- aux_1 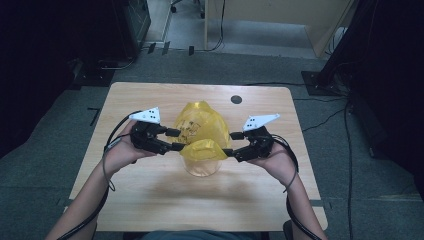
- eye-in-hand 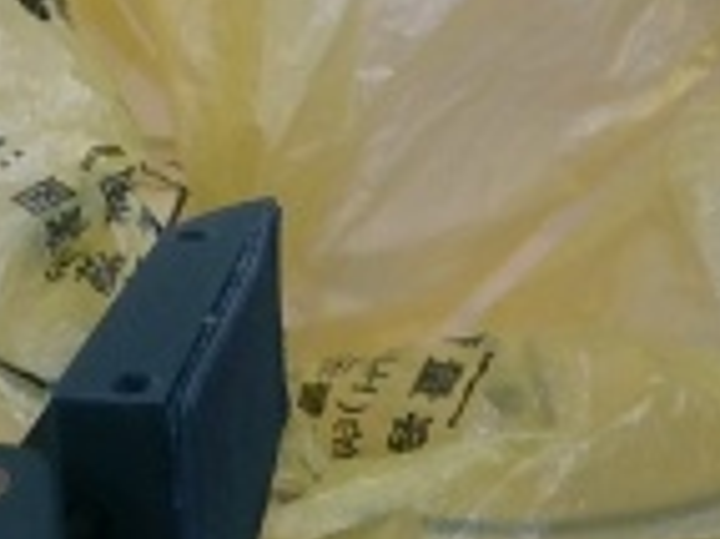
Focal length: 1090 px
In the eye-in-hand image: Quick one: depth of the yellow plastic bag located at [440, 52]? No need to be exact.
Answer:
approximately 173 millimetres
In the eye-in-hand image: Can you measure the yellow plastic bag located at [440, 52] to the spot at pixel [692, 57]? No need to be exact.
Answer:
approximately 42 millimetres
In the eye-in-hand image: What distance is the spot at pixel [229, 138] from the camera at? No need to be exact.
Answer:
approximately 170 millimetres
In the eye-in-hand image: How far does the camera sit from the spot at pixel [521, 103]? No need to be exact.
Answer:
approximately 175 millimetres
